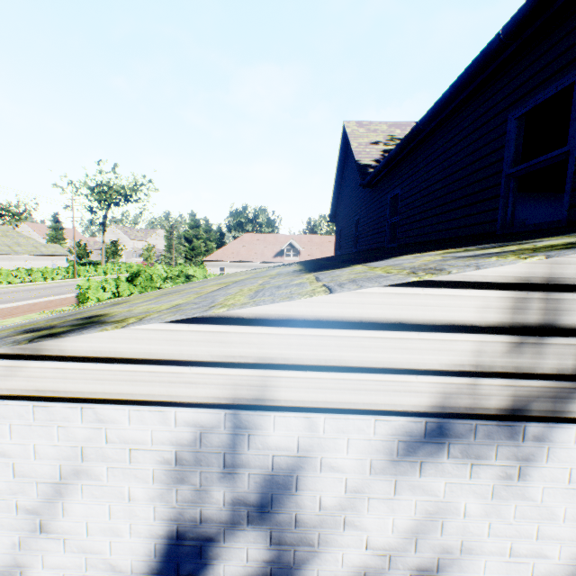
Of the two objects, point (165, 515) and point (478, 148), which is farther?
point (478, 148)

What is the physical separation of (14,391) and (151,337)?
1.90 feet

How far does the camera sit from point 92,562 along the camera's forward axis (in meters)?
1.17

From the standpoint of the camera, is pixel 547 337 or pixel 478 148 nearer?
pixel 547 337

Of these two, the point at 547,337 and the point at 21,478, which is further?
the point at 21,478

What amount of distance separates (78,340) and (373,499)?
50.0 inches

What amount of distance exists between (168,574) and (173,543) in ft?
0.47

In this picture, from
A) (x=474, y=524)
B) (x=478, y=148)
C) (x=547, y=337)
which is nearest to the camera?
(x=547, y=337)

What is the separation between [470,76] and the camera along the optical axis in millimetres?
4129

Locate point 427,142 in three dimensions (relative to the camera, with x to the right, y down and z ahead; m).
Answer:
(3.04, -3.16, 6.27)

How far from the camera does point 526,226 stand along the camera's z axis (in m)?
3.55

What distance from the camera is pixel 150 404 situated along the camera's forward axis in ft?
3.59

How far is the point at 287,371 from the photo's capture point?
1066 mm

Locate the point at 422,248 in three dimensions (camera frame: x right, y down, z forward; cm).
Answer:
(156, -45, 334)

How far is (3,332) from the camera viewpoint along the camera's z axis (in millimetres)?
1666

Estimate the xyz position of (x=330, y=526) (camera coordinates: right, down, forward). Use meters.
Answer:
(0.17, 0.93, 1.13)

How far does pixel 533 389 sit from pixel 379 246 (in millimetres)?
9042

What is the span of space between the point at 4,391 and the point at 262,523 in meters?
1.11

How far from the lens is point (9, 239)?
44.8 m

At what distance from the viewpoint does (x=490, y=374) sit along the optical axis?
3.44 ft

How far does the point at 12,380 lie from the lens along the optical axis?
110 cm

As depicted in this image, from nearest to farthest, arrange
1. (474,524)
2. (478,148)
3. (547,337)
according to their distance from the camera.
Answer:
1. (547,337)
2. (474,524)
3. (478,148)

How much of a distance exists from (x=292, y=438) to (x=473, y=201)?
4.95 metres
